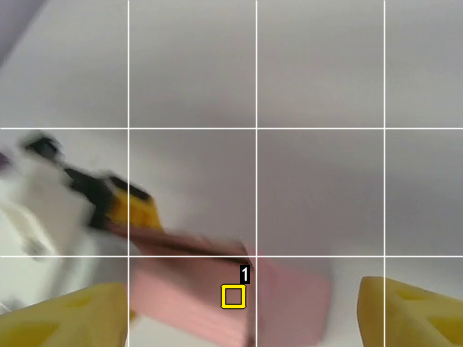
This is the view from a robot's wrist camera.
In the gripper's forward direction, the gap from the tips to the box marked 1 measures 51 mm.
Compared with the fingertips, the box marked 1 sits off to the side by 2 mm to the left.
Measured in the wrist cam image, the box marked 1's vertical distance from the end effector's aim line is 56 mm down.
